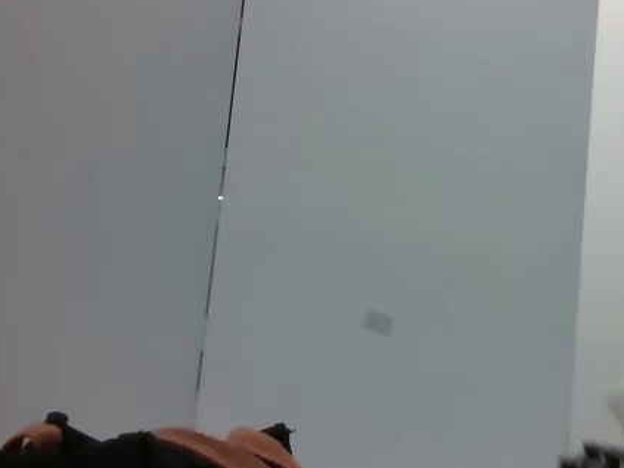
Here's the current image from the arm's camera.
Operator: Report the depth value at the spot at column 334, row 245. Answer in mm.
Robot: Around 949 mm.
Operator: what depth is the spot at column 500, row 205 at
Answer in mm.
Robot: Around 923 mm.
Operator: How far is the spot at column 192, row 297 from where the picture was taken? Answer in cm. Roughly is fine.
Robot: Around 93 cm.
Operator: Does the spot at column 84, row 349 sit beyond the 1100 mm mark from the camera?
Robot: No.
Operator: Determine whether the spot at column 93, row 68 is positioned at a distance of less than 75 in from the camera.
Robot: Yes.
